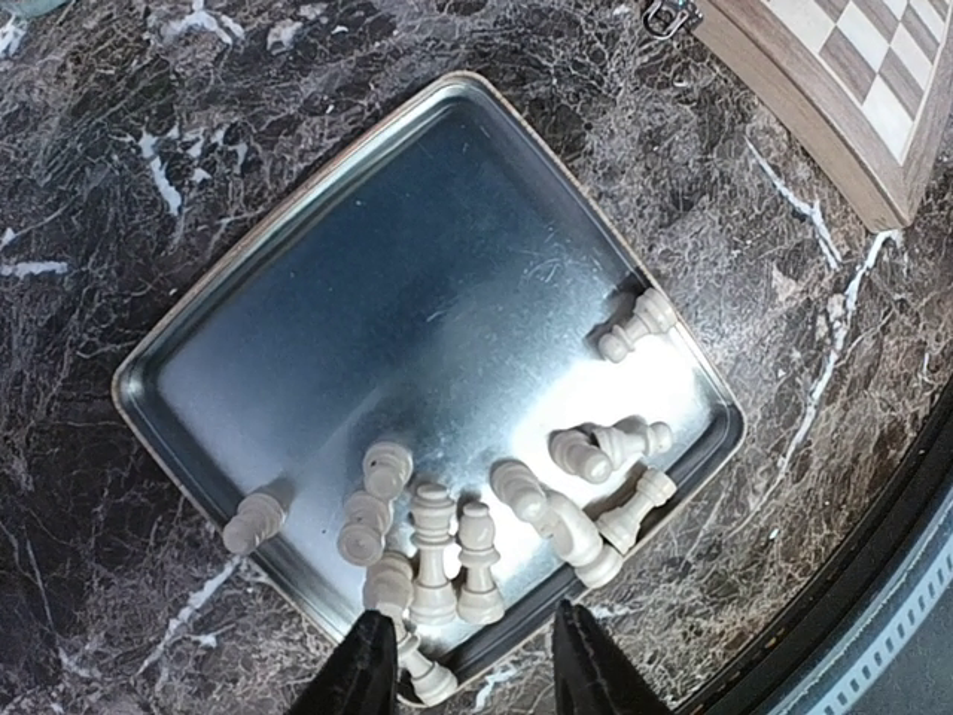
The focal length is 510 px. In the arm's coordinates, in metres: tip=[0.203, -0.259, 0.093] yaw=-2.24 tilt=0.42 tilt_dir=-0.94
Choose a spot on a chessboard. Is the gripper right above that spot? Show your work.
Chessboard: pixel (855, 73)
Spot straight below the gripper: (450, 524)
Offset right in the image: about 0.184 m
Offset up in the image: about 0.177 m
Image right, in the arm's axes = (cos(yaw), sin(yaw)) = (cos(-2.24), sin(-2.24)) = (-0.620, -0.784)
Image up, in the arm's axes = (-sin(yaw), cos(yaw)) = (0.784, -0.620)
Move = offset right * image right + offset up * image up = 0.184 * (-0.620, -0.784) + 0.177 * (0.784, -0.620) = (0.025, -0.254) m
New position = tip + move = (0.203, -0.259) + (0.025, -0.254) = (0.228, -0.513) m
Distance to move = sqrt(0.025^2 + (-0.254)^2) = 0.255 m
Lined up (within 0.02 m)? 0.255 >= 0.02, so no
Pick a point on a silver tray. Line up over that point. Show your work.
Silver tray: pixel (428, 294)
Spot straight below the gripper: (450, 524)
Offset right in the image: about -0.005 m
Offset up in the image: about 0.074 m
Image right, in the arm's axes = (cos(yaw), sin(yaw)) = (cos(-2.24), sin(-2.24)) = (-0.620, -0.784)
Image up, in the arm's axes = (-sin(yaw), cos(yaw)) = (0.784, -0.620)
Move = offset right * image right + offset up * image up = -0.005 * (-0.620, -0.784) + 0.074 * (0.784, -0.620) = (0.061, -0.042) m
New position = tip + move = (0.203, -0.259) + (0.061, -0.042) = (0.264, -0.301) m
Distance to move = sqrt(0.061^2 + (-0.042)^2) = 0.074 m
Lined up before moving (within 0.02 m)? 0.074 >= 0.02, so no
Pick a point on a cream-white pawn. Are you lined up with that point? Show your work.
Cream-white pawn: pixel (620, 525)
Spot straight below the gripper: (450, 524)
Offset right in the image: about 0.058 m
Offset up in the image: about -0.006 m
Image right, in the arm's axes = (cos(yaw), sin(yaw)) = (cos(-2.24), sin(-2.24)) = (-0.620, -0.784)
Image up, in the arm's axes = (-sin(yaw), cos(yaw)) = (0.784, -0.620)
Move = offset right * image right + offset up * image up = 0.058 * (-0.620, -0.784) + (-0.006) * (0.784, -0.620) = (-0.041, -0.042) m
New position = tip + move = (0.203, -0.259) + (-0.041, -0.042) = (0.162, -0.301) m
Distance to move = sqrt((-0.041)^2 + (-0.042)^2) = 0.059 m
Lined up (within 0.02 m)? 0.059 >= 0.02, so no
